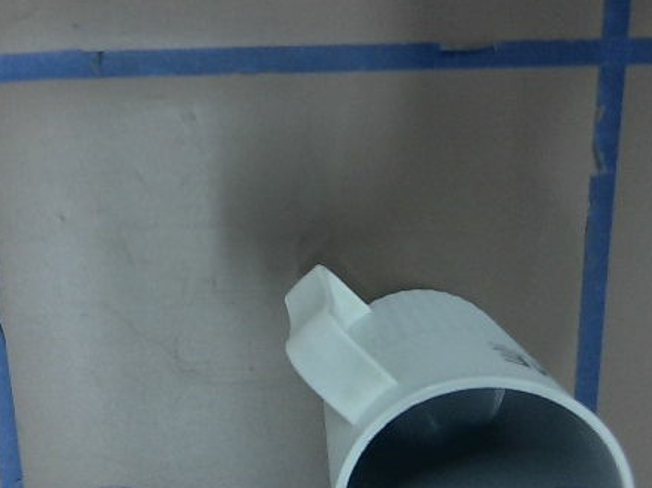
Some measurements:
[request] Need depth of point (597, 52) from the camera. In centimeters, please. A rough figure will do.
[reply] It's 26 centimeters away.
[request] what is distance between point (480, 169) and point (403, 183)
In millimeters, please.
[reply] 30 millimeters or so.
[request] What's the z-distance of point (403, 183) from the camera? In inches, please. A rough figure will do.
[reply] It's 10 inches away.
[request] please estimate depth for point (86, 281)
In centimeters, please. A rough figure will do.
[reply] The camera is 27 centimeters from point (86, 281).
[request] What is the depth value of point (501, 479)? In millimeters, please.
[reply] It's roughly 256 millimeters from the lens.
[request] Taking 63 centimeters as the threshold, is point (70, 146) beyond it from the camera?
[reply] no
